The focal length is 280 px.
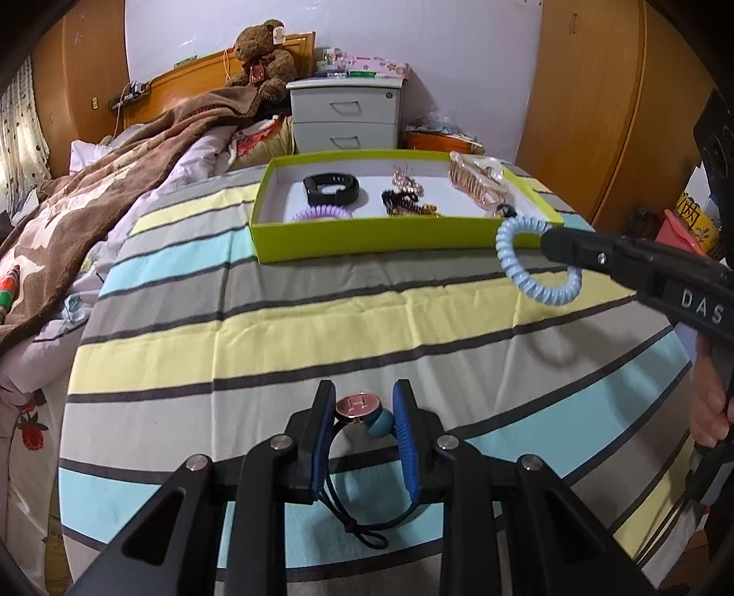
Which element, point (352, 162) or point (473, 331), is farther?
point (352, 162)

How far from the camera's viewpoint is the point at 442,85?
3.143ft

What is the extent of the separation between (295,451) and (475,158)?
13.24 inches

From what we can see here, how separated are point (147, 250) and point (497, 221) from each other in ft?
1.065

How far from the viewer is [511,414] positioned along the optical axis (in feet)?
0.436

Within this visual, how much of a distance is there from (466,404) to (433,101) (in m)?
1.424

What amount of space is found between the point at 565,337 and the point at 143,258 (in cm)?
37.1

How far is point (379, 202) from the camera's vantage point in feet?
0.838

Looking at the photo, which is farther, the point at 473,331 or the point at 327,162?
the point at 327,162

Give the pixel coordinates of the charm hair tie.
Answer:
(364, 408)

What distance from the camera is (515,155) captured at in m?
1.147

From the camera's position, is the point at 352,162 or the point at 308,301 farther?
the point at 352,162

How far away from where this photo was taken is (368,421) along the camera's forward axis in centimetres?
11.0

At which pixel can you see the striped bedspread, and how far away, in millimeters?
(321,321), 168 millimeters

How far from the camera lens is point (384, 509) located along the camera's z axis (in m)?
0.104

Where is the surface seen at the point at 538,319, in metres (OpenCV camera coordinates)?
(0.126, 0.003, 0.175)

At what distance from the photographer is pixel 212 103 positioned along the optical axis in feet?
2.307

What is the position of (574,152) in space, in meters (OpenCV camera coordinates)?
(0.684, -0.527, 0.600)

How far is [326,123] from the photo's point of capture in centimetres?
82.9
